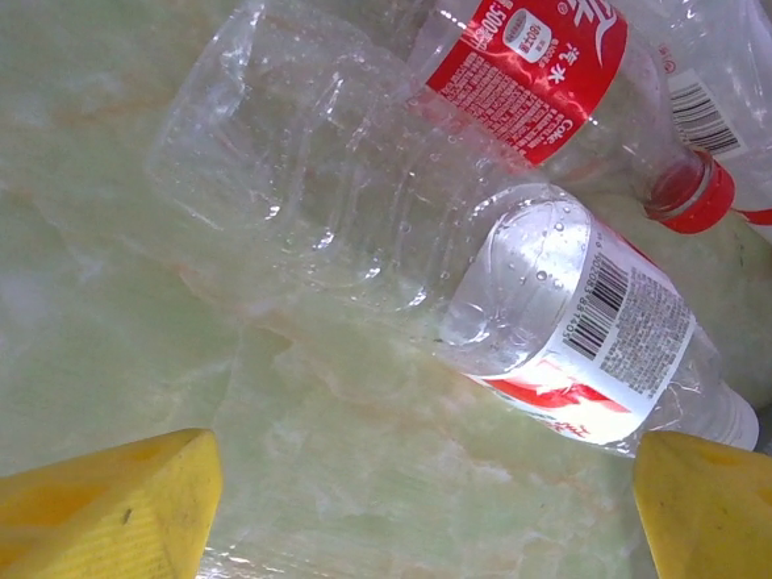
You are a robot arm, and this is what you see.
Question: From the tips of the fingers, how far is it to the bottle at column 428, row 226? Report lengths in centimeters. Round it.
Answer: Estimated at 5 cm.

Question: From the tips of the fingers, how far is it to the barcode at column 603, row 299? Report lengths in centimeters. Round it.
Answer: Estimated at 7 cm.

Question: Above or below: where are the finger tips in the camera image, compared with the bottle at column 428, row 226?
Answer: The finger tips appear below the bottle at column 428, row 226 in the camera image.

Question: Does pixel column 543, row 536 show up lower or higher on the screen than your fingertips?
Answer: Pixel column 543, row 536 is lower in the photo.

